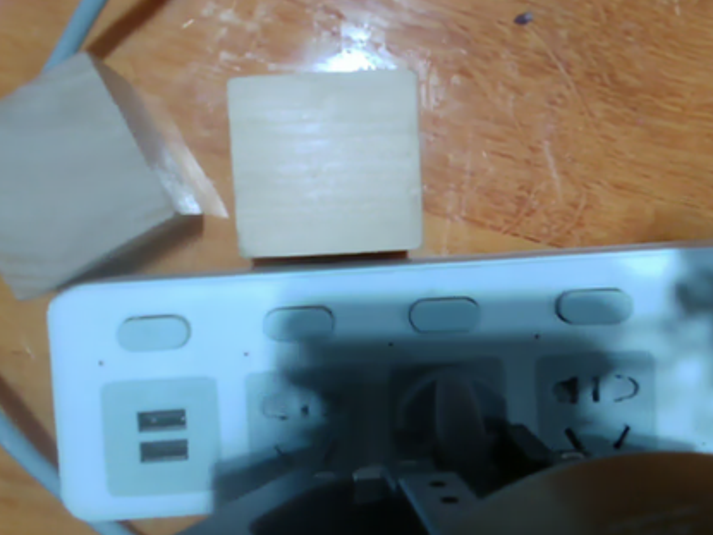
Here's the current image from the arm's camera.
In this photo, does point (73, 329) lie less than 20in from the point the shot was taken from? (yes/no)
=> Yes.
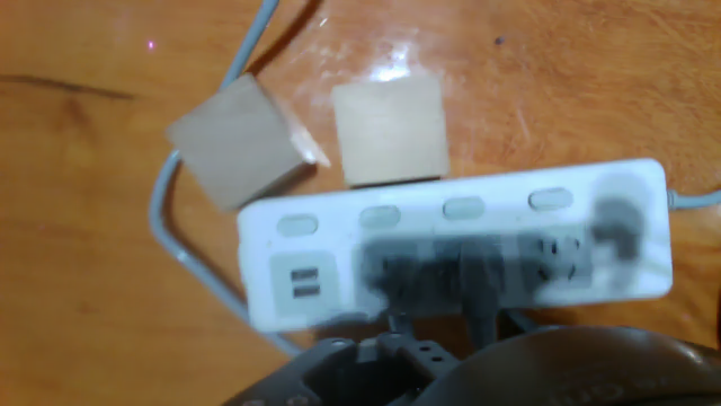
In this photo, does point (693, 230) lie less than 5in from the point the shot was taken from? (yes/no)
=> No.
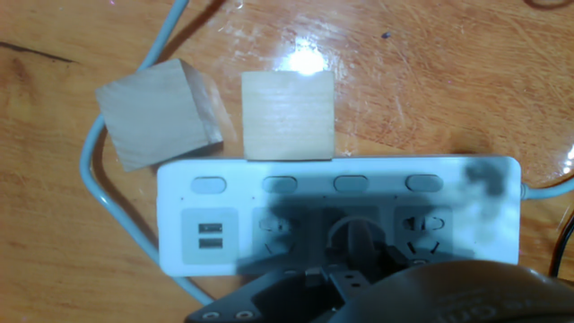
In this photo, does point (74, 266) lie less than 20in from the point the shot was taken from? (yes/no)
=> Yes.
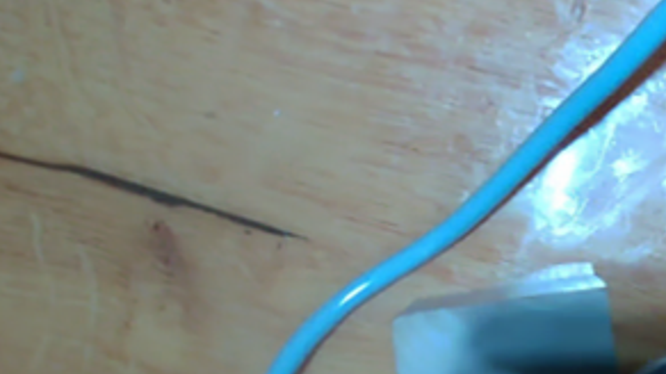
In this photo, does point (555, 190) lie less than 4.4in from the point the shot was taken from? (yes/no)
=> No.
